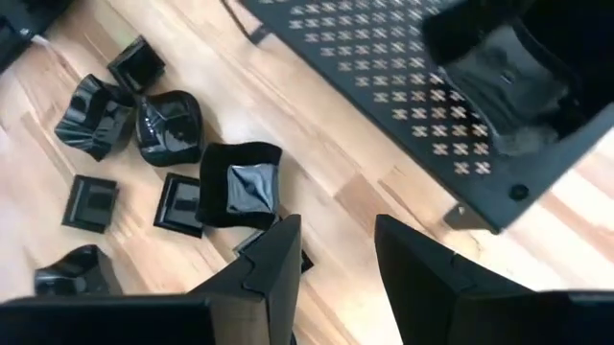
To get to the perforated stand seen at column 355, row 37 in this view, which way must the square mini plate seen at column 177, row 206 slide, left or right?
Right.

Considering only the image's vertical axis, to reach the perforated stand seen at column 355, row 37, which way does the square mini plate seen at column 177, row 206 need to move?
Up.

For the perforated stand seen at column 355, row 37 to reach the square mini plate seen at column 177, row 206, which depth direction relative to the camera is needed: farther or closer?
Farther.

